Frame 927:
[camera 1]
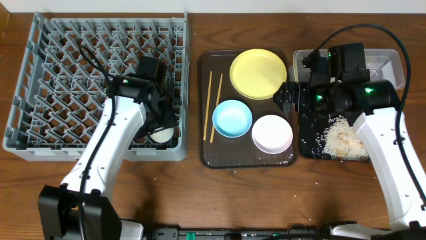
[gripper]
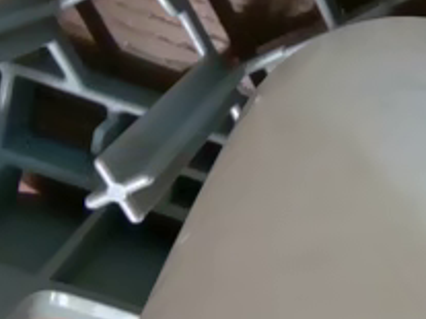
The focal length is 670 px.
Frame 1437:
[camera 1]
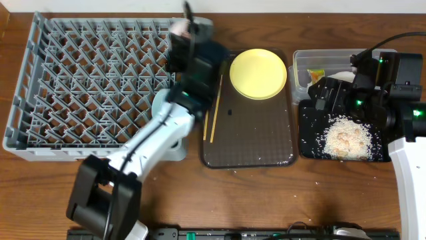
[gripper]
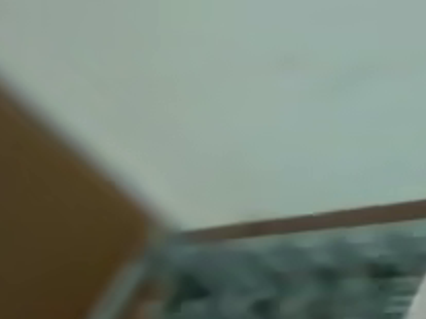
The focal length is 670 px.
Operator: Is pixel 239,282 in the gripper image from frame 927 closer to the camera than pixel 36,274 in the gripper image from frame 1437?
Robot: yes
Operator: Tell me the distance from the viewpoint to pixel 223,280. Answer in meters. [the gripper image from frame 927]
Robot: 0.075 m
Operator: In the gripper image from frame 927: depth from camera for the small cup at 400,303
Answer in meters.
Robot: 0.063 m
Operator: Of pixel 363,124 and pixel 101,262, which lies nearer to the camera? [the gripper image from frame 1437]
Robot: pixel 363,124
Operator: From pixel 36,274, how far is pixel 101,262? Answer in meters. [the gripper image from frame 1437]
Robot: 0.070 m
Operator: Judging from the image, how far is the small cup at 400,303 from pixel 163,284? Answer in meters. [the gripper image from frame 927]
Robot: 0.032 m
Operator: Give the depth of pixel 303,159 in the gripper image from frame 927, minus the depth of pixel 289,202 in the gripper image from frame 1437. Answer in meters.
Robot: -0.568 m
